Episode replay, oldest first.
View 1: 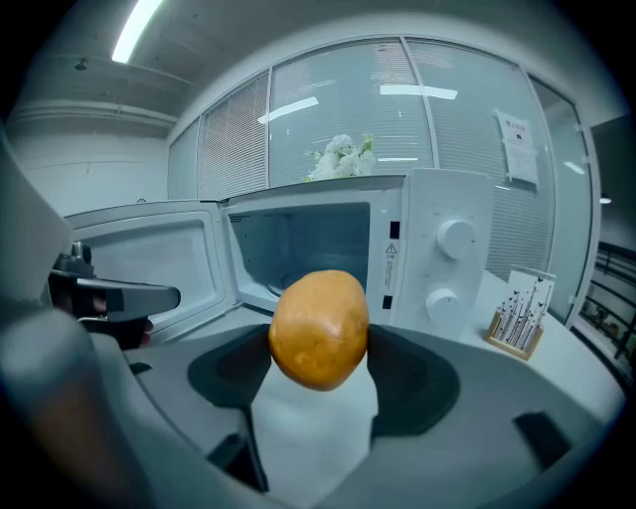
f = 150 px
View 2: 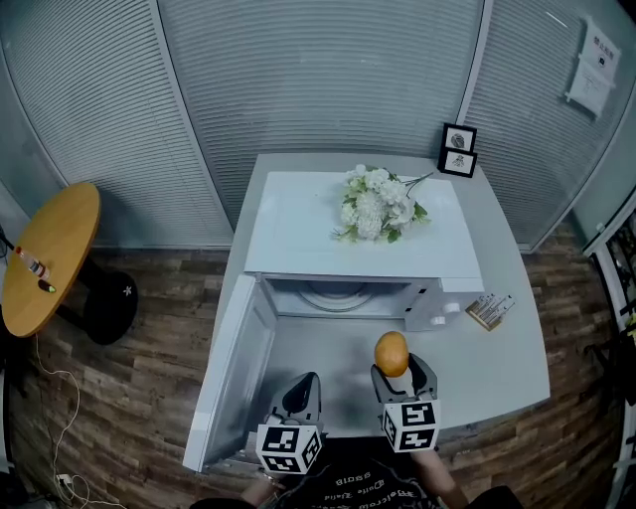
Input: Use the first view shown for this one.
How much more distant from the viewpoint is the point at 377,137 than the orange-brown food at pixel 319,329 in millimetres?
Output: Depth difference is 623 millimeters.
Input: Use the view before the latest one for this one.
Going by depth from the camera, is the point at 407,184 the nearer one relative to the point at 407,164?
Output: Yes.
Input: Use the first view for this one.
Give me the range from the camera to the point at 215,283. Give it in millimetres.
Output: 273 millimeters from the camera.
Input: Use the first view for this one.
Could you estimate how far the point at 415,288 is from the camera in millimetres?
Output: 151 millimeters or so.
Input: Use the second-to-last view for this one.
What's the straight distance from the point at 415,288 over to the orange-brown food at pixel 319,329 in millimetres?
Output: approx 137 millimeters
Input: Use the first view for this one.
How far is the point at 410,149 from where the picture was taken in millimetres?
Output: It's 652 millimeters away.
